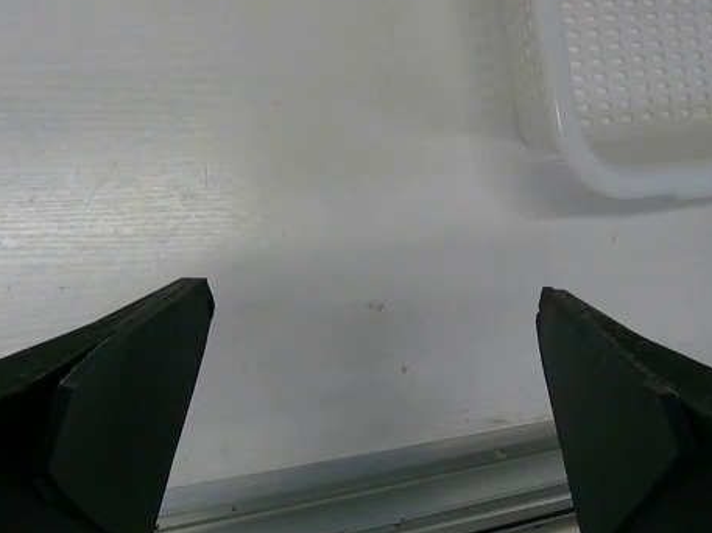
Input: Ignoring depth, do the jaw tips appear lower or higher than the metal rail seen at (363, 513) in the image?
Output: higher
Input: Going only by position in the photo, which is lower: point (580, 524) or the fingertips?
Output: point (580, 524)
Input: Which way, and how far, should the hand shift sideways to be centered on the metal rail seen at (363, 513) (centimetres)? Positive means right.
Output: -1.1
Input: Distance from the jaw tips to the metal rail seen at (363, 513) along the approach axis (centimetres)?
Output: 1.4
